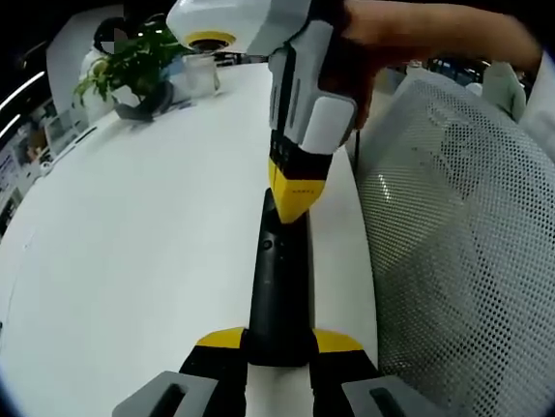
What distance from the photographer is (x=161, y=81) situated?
42.6 centimetres

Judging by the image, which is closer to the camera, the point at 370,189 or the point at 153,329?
the point at 153,329

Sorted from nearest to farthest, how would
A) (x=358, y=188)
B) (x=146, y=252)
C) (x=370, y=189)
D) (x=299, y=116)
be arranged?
(x=299, y=116) < (x=146, y=252) < (x=370, y=189) < (x=358, y=188)

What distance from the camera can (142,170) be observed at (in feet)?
0.856

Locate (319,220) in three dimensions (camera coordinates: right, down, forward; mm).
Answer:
(38, 10, 184)

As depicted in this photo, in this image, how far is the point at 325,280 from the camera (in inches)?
5.63

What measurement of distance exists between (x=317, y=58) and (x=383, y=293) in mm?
158

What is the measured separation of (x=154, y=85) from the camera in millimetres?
422

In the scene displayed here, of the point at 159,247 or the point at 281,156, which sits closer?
the point at 281,156

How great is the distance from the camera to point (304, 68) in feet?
0.252

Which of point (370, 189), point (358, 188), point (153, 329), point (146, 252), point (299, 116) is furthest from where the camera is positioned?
point (358, 188)

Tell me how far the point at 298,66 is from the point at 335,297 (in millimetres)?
146

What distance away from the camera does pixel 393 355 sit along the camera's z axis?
0.097 meters

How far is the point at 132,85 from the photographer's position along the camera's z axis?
0.393m

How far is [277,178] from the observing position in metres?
0.127

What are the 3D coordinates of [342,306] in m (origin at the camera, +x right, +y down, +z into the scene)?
(0.046, 0.069, 0.128)

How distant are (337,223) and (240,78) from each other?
75.7 centimetres

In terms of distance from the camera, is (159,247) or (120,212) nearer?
(159,247)

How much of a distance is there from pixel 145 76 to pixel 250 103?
1.090 ft

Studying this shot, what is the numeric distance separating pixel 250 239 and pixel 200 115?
1.160 ft

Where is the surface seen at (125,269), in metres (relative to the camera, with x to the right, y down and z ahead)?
(-0.147, 0.054, 0.150)

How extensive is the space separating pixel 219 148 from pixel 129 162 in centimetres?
17.7

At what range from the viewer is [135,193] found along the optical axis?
22.5cm
